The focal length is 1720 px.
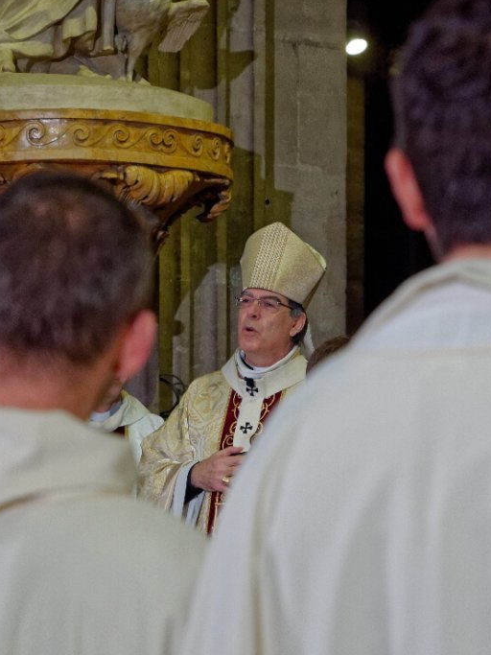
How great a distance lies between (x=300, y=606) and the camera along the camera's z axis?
5.36ft

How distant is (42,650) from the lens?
1792mm

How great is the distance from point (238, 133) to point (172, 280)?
0.66 m

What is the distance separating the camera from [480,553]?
1.60 metres

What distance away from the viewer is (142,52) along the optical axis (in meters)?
5.54

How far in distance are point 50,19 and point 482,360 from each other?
3.92m

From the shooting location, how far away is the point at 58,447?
177 cm

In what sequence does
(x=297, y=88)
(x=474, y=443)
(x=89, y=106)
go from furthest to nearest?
(x=297, y=88) → (x=89, y=106) → (x=474, y=443)

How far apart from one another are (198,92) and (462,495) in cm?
532

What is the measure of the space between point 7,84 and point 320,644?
349 cm

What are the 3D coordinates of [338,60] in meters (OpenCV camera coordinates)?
(0.38, -1.11, 7.11)

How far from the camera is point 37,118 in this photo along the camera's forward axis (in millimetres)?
4831

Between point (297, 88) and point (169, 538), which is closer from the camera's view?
point (169, 538)

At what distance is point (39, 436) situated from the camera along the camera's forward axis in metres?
1.76

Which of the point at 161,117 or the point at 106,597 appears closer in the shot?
the point at 106,597

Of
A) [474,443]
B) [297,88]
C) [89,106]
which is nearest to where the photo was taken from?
[474,443]

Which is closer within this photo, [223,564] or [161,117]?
[223,564]

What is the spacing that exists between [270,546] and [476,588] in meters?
0.20

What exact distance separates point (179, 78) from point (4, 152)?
199 centimetres

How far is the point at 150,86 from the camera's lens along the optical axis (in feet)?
16.6

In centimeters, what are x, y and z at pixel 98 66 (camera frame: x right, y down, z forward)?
(-47, -84, 549)

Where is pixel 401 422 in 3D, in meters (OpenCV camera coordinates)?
(0.14, 0.09, 1.60)

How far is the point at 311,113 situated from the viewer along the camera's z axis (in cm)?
702
